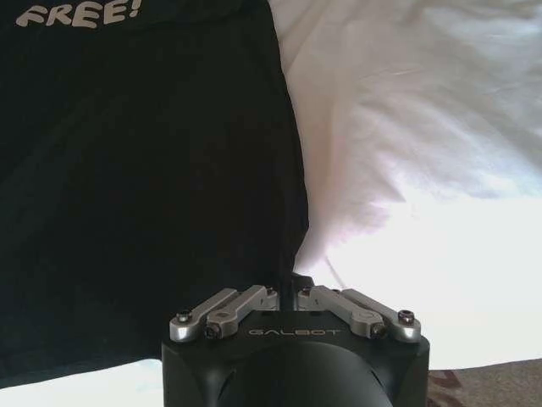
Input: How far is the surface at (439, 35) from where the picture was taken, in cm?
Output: 26.9
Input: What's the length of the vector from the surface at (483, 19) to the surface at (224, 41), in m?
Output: 0.238
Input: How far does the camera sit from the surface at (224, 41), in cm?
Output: 34.9
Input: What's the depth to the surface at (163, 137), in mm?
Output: 309
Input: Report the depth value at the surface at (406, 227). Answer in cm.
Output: 23.0
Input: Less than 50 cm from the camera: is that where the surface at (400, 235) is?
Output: Yes.
